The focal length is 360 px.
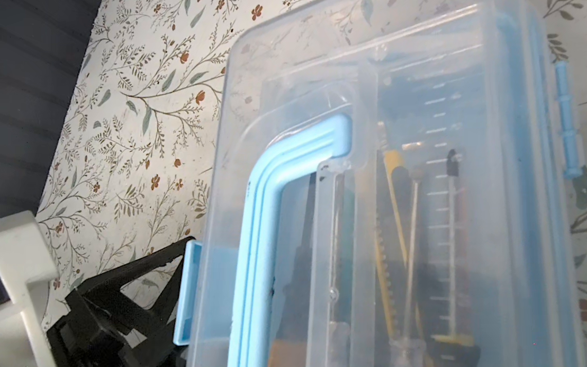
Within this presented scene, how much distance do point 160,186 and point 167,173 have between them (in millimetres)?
17

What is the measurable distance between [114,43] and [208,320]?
56.2cm

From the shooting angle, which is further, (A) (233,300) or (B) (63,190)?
(B) (63,190)

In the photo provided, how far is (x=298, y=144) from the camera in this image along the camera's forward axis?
0.147m

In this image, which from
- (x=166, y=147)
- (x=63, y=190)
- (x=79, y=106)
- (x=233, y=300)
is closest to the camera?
(x=233, y=300)

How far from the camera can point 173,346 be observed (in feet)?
0.621

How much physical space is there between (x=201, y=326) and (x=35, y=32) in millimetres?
688

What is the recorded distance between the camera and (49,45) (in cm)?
67.7

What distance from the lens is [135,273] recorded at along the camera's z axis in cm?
27.7

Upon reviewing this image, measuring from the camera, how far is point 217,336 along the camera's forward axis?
0.526 feet

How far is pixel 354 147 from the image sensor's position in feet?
0.446

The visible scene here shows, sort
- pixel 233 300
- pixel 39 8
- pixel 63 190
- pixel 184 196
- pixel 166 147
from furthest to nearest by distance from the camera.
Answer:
pixel 39 8, pixel 63 190, pixel 166 147, pixel 184 196, pixel 233 300

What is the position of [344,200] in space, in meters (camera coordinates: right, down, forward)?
(0.020, 0.006, 0.131)

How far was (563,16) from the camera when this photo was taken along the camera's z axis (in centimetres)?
21.1

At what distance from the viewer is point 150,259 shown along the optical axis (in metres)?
0.282

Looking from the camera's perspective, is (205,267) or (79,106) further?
(79,106)

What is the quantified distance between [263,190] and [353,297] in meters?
0.058

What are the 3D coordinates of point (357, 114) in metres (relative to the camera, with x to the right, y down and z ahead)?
(0.026, -0.026, 0.143)

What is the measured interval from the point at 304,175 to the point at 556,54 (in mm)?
188

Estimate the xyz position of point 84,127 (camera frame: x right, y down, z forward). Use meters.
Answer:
(-0.303, -0.075, 0.587)

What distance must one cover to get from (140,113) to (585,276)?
0.501 m

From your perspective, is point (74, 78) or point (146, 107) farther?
point (74, 78)

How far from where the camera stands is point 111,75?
0.582 m
